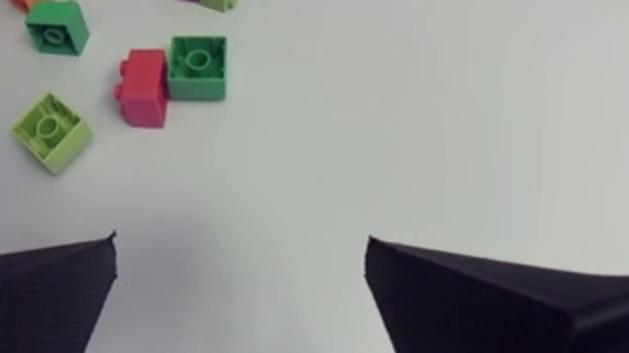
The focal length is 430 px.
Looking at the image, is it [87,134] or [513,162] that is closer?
[87,134]

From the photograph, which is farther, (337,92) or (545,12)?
(545,12)

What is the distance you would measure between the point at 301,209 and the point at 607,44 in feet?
1.173

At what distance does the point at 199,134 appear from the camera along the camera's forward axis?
0.227m

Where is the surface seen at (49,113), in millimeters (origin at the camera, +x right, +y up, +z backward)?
(-145, 33, -201)

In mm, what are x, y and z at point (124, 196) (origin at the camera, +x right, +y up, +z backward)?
(-97, -11, -205)

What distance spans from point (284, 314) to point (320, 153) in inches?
3.51

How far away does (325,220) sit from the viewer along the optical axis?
0.726ft

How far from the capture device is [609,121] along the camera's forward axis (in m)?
0.297

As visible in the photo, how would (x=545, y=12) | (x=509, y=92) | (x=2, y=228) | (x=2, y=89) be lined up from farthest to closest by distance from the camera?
1. (x=545, y=12)
2. (x=509, y=92)
3. (x=2, y=89)
4. (x=2, y=228)

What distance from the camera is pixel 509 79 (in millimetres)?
287

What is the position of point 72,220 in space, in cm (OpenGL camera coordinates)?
(-12.3, -2.5, -19.4)

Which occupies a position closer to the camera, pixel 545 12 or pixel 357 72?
pixel 357 72

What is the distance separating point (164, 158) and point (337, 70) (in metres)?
0.118

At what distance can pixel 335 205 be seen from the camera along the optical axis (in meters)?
0.226

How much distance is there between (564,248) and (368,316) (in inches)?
5.59

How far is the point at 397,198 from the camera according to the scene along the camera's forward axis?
23.4cm

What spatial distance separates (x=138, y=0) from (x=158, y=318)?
0.207 meters

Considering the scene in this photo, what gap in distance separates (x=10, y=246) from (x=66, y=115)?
79mm

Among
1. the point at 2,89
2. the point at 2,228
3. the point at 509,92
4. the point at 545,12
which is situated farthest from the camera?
the point at 545,12

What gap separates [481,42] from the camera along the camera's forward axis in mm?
297

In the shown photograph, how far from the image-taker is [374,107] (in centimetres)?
25.4

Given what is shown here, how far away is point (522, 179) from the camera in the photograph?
256 millimetres
